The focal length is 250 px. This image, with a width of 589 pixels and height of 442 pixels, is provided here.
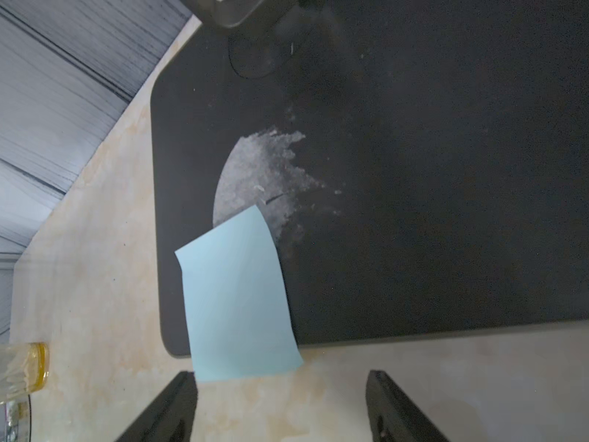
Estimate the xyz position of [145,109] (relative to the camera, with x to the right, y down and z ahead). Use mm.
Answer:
(-137, -95, 225)

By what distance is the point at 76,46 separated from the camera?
230 mm

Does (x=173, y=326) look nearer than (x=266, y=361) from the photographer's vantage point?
No

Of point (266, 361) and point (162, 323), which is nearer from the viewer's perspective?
point (266, 361)

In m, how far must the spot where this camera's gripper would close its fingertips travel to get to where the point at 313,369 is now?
0.018

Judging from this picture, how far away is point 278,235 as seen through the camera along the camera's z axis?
0.119 metres

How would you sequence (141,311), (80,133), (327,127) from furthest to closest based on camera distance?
(80,133) → (141,311) → (327,127)

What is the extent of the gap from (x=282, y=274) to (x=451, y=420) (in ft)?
0.250

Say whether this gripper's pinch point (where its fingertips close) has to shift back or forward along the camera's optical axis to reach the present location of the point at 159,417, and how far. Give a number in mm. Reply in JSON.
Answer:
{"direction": "back", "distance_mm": 27}

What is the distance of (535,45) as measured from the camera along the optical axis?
8.0cm

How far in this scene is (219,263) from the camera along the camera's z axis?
0.136m

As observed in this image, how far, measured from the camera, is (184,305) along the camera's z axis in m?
0.149

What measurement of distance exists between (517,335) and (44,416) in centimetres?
47.2

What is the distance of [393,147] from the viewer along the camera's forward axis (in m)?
0.098

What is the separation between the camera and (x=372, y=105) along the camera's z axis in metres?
0.104

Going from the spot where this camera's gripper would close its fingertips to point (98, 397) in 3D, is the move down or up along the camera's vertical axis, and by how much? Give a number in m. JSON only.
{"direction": "down", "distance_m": 0.101}

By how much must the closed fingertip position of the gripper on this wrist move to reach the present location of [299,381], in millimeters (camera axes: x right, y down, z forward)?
(1, 14, 18)

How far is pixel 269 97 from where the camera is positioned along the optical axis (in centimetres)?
13.2

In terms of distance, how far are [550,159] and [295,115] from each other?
3.65 inches

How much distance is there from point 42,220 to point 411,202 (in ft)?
1.837

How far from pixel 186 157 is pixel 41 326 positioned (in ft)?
1.210

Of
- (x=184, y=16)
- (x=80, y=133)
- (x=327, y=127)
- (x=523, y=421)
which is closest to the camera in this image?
(x=523, y=421)

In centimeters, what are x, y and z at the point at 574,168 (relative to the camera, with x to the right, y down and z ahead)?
(7.7, -1.4, 7.3)

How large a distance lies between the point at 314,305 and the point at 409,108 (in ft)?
0.266

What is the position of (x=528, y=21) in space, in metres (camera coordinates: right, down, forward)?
(0.072, -0.057, 0.082)

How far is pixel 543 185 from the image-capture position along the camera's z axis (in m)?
0.075

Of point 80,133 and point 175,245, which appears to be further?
point 80,133
